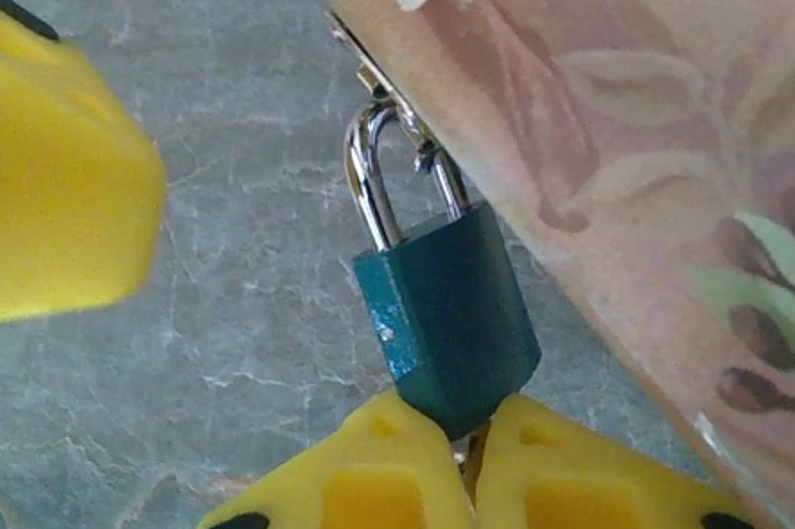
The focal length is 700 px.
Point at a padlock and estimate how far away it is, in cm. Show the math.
Position in the image: (436, 282)
Edge pixels: (377, 99), (484, 421)
Apparent size = √((484 − 377)² + (421 − 99)²) = 339 px
Physical size ≈ 4.2 cm
Distance = focal length × physical size ÷ apparent size = 700 × 4.2 ÷ 339 = 8.7 cm
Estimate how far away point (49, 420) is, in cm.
25.1
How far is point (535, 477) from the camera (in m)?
0.07
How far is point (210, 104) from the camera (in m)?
0.24
